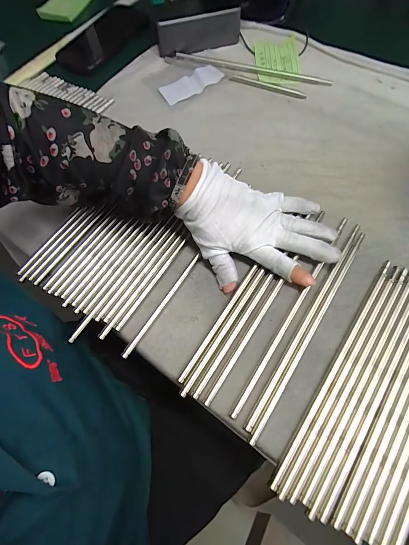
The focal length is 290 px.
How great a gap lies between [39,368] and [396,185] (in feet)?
1.36

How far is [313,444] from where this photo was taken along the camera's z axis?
0.781 feet

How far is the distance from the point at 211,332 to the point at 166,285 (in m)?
0.07

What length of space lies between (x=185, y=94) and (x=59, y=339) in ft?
1.23

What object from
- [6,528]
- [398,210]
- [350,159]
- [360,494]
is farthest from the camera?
[350,159]

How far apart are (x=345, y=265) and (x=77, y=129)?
0.28m

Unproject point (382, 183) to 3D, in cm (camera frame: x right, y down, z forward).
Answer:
(21.5, -10.8, 35.5)

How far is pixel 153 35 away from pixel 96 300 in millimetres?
464

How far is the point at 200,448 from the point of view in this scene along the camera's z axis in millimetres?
387

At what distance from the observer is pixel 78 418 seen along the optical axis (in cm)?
22.6

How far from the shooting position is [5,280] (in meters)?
0.26

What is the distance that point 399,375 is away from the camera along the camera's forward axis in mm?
257

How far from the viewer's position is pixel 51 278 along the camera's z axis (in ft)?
1.02

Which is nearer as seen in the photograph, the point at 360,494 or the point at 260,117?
the point at 360,494

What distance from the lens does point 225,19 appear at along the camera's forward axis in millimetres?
449

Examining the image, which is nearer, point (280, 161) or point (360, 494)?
point (360, 494)

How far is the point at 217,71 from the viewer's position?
0.44 metres

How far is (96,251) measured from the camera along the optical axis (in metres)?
0.32

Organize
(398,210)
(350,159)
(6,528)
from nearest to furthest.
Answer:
(6,528) → (398,210) → (350,159)

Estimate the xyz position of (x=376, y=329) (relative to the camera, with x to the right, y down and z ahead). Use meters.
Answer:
(0.163, 0.054, 0.277)

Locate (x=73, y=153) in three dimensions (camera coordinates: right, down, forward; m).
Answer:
(-0.107, -0.096, 0.234)

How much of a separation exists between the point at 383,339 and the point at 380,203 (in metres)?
0.16

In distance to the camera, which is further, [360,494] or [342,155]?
[342,155]
